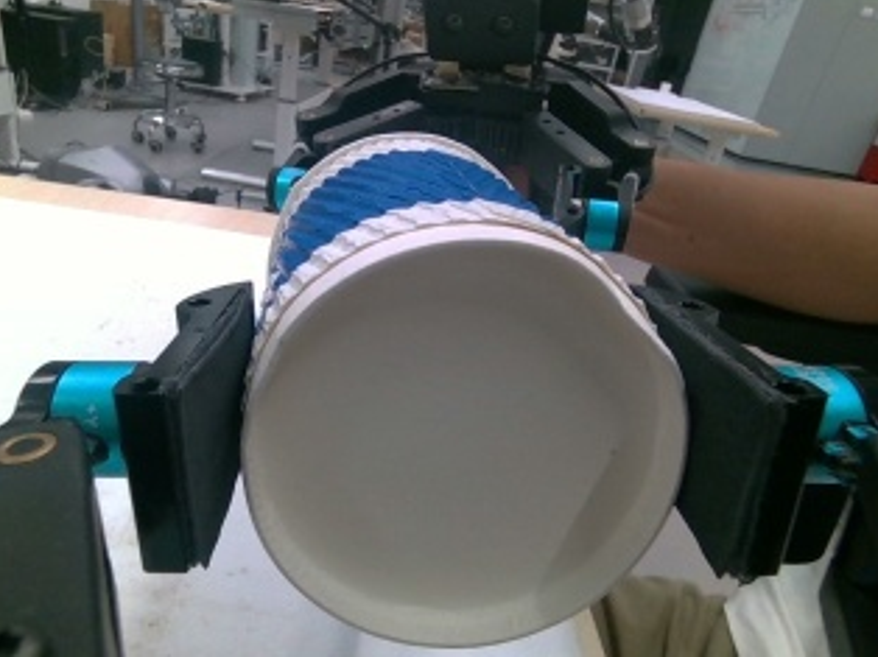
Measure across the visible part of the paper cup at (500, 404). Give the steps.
Real size ≈ 5.7 cm
Edge pixels: (252, 358), (684, 438)
Apparent size = √((684 − 252)² + (438 − 358)²) = 439 px
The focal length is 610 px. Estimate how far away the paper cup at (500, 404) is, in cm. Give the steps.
Distance from the camera = focal length × real size ÷ apparent size = 610 × 5.7 ÷ 439 = 7.9 cm
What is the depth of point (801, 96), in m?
4.376
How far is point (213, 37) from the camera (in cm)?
410.8
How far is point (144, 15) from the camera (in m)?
3.936
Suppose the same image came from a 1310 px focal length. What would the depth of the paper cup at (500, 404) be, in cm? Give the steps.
Distance from the camera = focal length × real size ÷ apparent size = 1310 × 5.7 ÷ 439 = 17.0 cm
